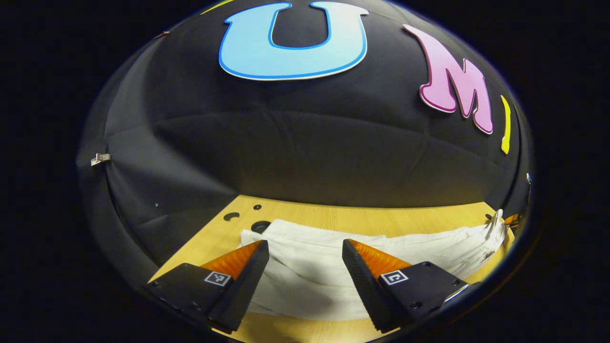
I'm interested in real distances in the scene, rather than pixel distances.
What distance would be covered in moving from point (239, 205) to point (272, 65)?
40.0cm

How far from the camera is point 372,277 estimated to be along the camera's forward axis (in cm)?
7.1

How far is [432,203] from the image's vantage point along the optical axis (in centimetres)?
35.9

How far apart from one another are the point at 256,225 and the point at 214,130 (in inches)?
10.70

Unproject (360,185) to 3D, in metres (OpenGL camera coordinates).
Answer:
(0.137, -0.030, -0.352)

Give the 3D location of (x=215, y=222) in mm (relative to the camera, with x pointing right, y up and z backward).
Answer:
(-225, -139, -322)

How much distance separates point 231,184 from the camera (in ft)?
1.358

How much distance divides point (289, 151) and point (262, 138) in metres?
0.066

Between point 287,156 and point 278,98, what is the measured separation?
5.52 inches

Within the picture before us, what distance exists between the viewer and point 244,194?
44.2 cm

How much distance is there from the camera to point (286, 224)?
314mm

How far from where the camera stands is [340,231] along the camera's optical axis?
0.305 meters

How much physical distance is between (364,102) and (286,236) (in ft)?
1.076

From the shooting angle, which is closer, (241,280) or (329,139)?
(241,280)

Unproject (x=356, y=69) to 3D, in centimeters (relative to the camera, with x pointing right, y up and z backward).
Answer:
(9.2, 21.2, -19.8)

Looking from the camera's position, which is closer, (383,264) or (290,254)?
(383,264)

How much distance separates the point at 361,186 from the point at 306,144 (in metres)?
0.178

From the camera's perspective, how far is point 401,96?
0.212 meters

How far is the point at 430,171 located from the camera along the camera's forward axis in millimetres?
293

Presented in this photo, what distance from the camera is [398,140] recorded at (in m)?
0.267

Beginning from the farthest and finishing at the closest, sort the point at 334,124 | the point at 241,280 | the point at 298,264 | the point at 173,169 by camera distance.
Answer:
the point at 173,169
the point at 334,124
the point at 298,264
the point at 241,280

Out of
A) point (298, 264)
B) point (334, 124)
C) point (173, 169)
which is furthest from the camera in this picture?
point (173, 169)

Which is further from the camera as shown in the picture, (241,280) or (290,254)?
(290,254)
